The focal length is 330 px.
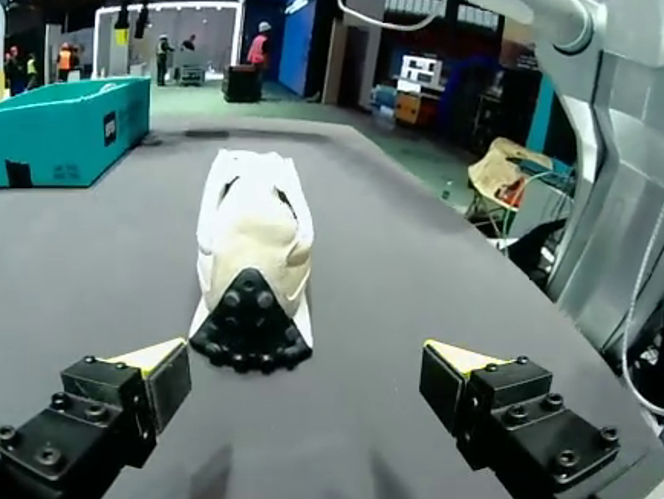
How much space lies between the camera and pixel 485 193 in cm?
203.5

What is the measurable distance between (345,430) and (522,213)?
4.169 feet

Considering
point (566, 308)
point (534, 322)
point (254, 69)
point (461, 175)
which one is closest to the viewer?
point (534, 322)

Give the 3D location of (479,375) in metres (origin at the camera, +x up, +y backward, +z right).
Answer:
(-0.035, -0.078, 0.041)

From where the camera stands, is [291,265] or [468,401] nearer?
[468,401]

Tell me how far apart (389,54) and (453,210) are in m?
6.16

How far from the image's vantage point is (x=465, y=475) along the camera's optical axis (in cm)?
16.2

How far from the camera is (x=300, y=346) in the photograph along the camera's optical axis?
0.22 metres

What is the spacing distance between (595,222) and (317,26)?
19.910 ft

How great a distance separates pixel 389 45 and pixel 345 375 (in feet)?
21.67

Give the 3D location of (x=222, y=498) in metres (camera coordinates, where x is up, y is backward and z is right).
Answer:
(-0.140, -0.133, -0.059)

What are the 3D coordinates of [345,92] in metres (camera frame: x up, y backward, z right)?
(3.047, -5.794, 0.269)

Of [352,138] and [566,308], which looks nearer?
[566,308]

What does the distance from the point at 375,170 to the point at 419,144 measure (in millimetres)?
3964

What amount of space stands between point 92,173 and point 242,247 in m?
0.41

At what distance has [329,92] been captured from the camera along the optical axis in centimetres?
562.4

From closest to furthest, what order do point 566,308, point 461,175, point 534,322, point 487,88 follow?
1. point 534,322
2. point 566,308
3. point 461,175
4. point 487,88

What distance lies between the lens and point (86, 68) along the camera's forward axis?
13.629 ft

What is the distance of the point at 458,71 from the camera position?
4.49 m

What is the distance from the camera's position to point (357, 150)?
2.514 ft

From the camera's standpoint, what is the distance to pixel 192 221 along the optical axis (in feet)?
1.22

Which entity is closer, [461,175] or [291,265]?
[291,265]

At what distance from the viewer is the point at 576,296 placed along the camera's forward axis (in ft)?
1.83
